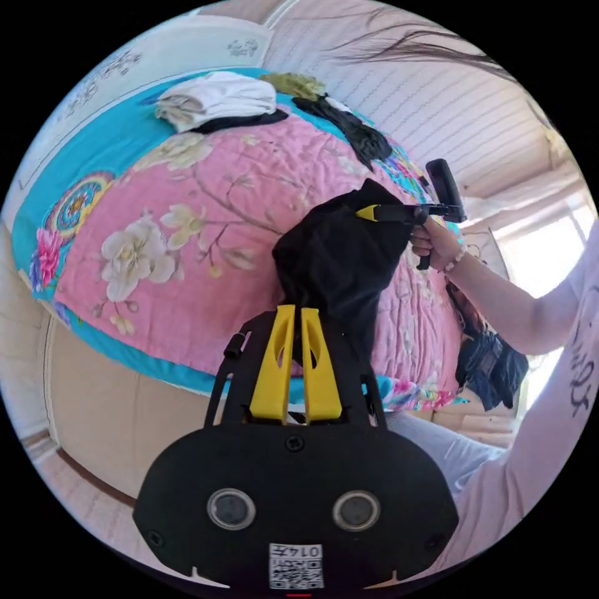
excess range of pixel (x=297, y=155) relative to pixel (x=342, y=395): 30.8 centimetres.
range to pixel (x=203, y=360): 21.9 centimetres.
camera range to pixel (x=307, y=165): 38.0 centimetres.
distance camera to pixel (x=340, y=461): 4.0 centimetres.
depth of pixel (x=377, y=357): 35.8 centimetres.
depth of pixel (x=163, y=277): 19.9 centimetres.
